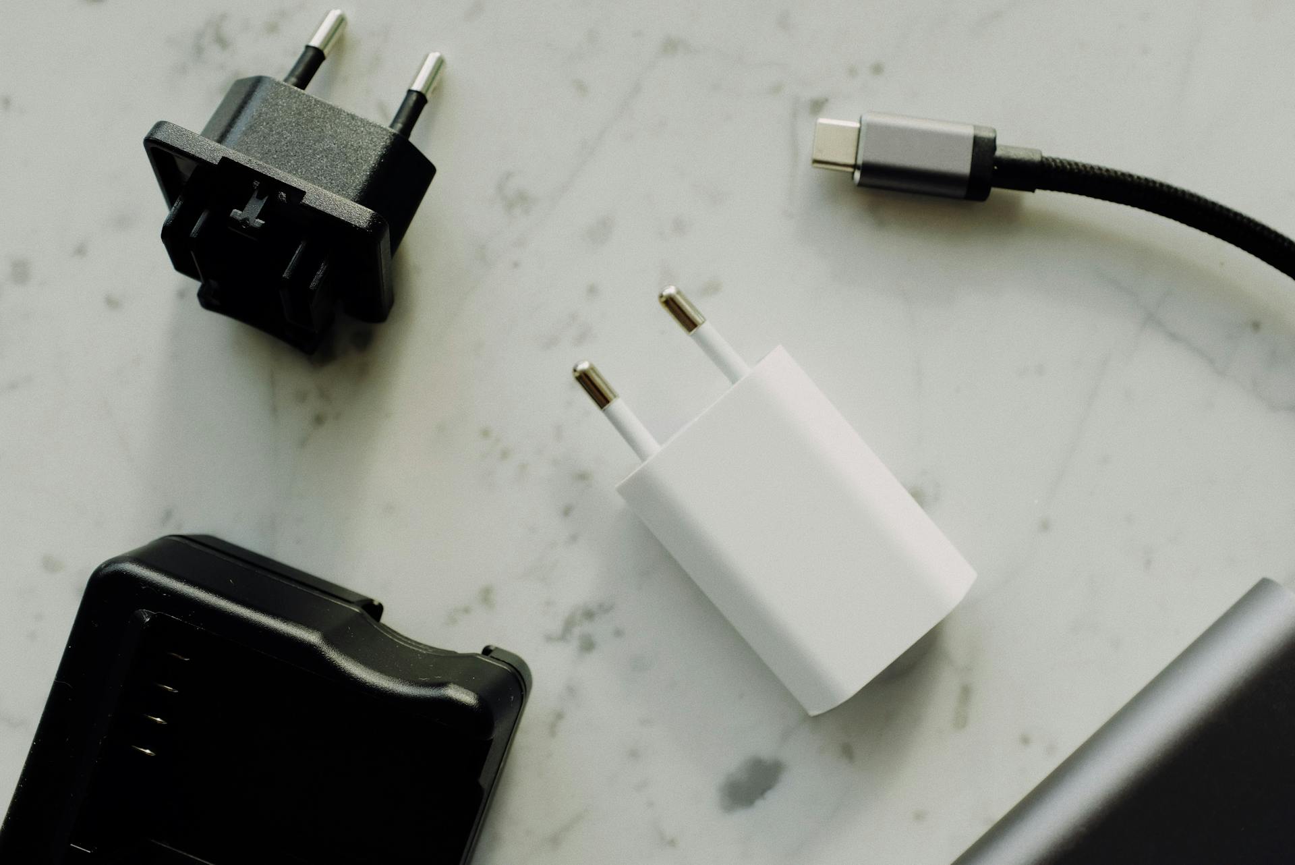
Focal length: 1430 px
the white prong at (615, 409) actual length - 19 mm
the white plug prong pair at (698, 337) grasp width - 23 mm
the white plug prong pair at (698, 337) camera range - 233 mm
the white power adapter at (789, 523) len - 69 mm
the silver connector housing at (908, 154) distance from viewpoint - 241 mm
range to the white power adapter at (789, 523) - 227 mm
